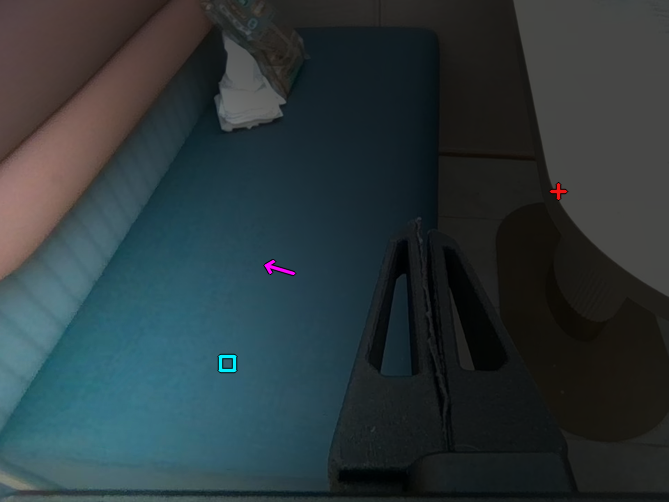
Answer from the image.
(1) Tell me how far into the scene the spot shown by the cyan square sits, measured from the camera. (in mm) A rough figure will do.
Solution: 603 mm
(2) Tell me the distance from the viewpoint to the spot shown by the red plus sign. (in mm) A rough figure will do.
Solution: 348 mm
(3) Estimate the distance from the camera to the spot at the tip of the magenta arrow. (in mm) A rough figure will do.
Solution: 705 mm
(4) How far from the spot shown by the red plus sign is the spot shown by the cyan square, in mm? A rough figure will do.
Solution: 452 mm
